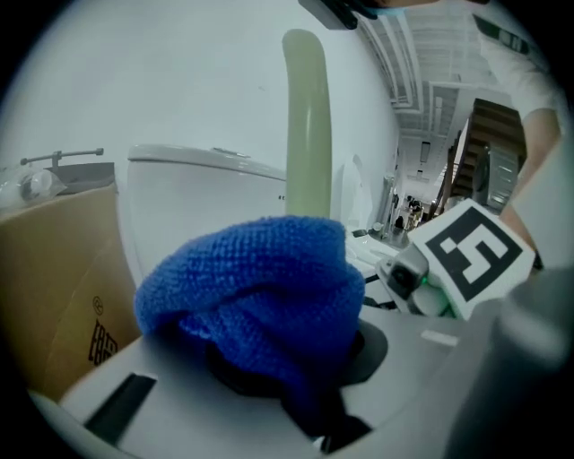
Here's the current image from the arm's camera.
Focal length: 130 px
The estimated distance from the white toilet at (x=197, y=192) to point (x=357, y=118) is 1.27 m.
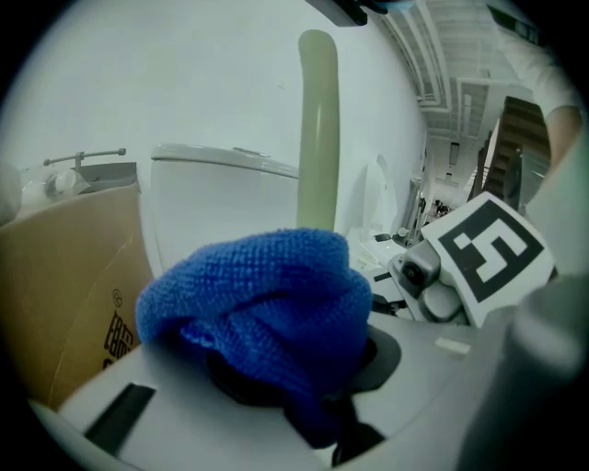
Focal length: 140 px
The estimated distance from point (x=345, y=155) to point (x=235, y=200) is 0.69 m.
